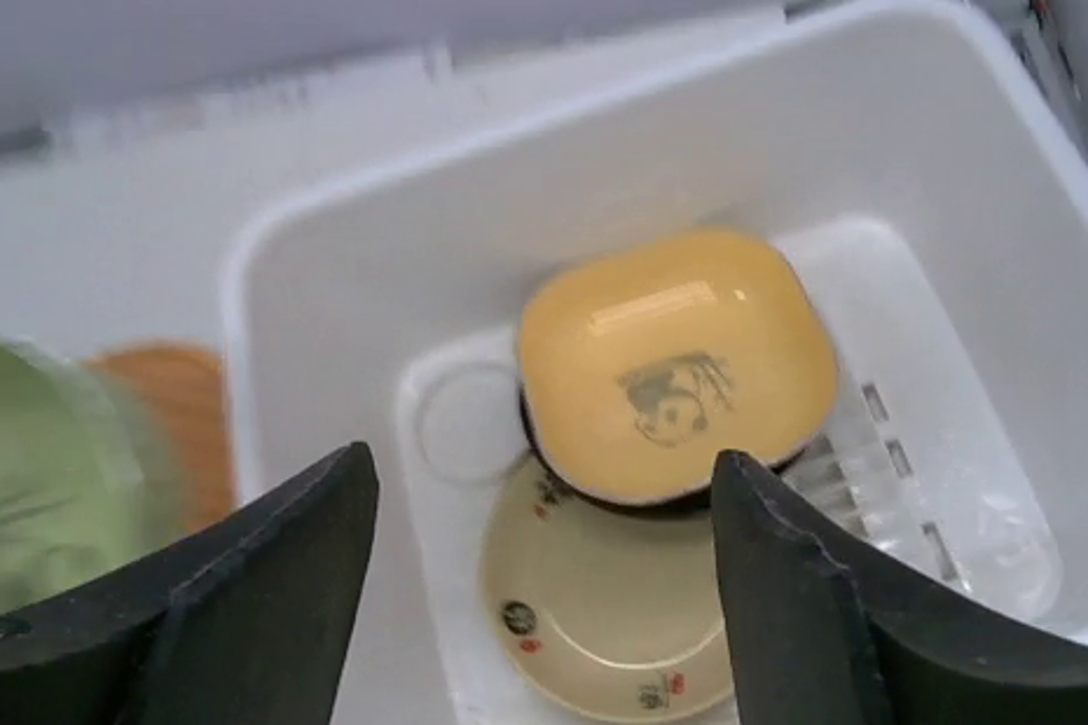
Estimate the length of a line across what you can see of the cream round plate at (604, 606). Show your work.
Real size ≈ 9.6 cm
Edges: (576, 711), (639, 518)
Apparent size = √((639 - 576)² + (711 - 518)²) = 203 px
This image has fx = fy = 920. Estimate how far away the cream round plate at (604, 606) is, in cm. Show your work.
Depth = focal length · real size / apparent size = 920 · 9.6 / 203 = 43.5 cm
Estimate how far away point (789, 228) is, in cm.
50.1
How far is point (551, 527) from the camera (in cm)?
46.3
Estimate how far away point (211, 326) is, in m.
0.581
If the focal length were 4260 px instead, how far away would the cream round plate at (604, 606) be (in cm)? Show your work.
Depth = focal length · real size / apparent size = 4260 · 9.6 / 203 = 201.5 cm
